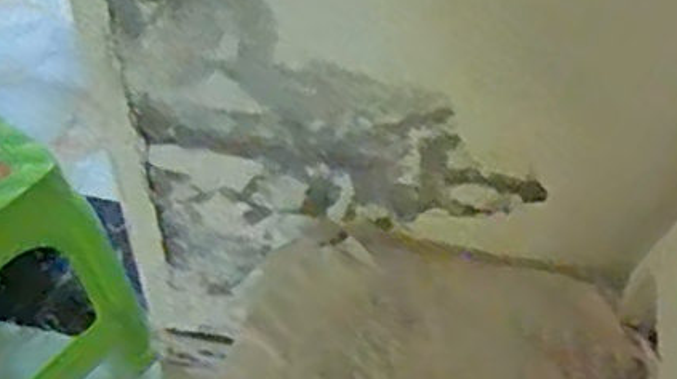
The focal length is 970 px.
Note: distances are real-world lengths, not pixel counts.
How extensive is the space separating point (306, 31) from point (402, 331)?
13.28 inches

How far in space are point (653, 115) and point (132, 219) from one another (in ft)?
2.194

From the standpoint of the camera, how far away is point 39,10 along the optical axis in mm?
2106

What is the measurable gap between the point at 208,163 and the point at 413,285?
0.284m

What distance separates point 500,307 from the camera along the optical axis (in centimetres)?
106.5

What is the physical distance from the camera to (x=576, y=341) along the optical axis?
43.28 inches

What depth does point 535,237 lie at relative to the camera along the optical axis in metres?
1.132

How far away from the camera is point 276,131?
43.72 inches

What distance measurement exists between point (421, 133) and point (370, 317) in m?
0.210

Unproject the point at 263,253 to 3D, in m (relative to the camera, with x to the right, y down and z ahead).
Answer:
(-0.098, 0.083, 1.258)

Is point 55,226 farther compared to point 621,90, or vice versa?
point 55,226

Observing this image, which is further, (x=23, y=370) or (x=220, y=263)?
(x=23, y=370)

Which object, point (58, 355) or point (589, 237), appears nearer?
point (589, 237)

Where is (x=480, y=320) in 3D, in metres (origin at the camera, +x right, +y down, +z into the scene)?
(0.148, 0.138, 1.038)

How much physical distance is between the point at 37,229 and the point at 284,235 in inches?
12.94

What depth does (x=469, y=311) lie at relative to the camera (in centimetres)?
105.2

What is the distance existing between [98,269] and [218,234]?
0.769 feet

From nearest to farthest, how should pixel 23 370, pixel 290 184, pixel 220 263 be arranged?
pixel 290 184 < pixel 220 263 < pixel 23 370

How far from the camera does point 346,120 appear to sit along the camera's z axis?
1.065 metres

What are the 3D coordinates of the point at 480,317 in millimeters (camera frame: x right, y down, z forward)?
(149, 135, 1041)

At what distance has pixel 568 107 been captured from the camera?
109.2 centimetres

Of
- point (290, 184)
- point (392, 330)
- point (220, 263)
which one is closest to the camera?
point (392, 330)

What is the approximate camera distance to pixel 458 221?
3.728ft
